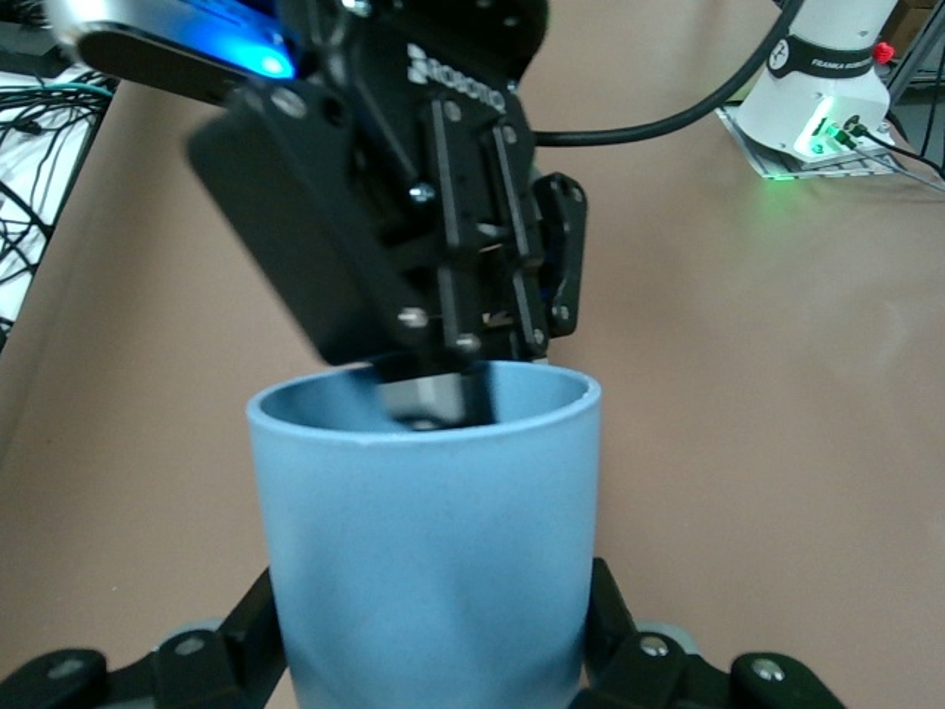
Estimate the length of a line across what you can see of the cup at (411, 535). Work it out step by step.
Real size ≈ 6.5 cm
Edges: (266, 535), (594, 535)
Apparent size = 594 - 266 = 328 px
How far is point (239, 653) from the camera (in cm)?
11.7
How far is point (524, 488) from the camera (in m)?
0.099
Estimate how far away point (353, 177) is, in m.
0.149
